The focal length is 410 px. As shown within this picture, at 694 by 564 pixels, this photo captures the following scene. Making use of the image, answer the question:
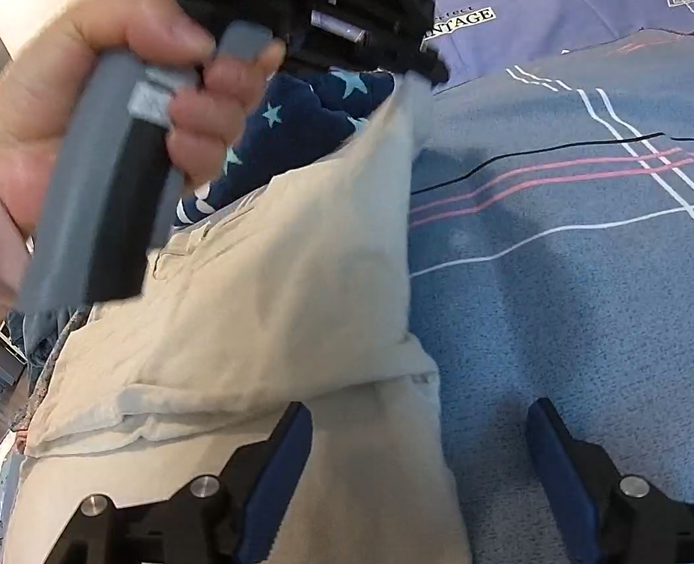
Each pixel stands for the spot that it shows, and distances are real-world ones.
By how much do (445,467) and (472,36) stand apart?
2.286 ft

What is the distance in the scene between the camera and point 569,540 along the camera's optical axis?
2.52 inches

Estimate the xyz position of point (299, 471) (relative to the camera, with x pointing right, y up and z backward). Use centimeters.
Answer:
(-1.5, -5.1, -10.3)

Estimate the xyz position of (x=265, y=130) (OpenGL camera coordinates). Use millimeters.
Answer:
(-94, 165, -420)

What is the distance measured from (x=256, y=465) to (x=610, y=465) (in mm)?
82

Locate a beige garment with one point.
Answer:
(285, 293)

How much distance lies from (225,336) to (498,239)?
0.474 ft

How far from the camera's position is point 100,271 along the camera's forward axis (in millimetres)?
99

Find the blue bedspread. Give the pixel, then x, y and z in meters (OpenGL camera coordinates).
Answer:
[649,346], at (0.095, -0.020, -0.102)

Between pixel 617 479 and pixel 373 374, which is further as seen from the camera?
pixel 373 374

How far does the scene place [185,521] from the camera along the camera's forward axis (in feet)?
0.218

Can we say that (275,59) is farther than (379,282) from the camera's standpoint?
No

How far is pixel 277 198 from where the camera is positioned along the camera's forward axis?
31.5 centimetres

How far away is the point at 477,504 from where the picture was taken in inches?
3.81

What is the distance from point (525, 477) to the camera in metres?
0.096

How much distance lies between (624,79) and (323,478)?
13.61 inches

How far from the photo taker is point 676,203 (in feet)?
0.445

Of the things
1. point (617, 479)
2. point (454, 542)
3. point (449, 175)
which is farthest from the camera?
point (449, 175)

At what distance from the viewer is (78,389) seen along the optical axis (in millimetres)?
302
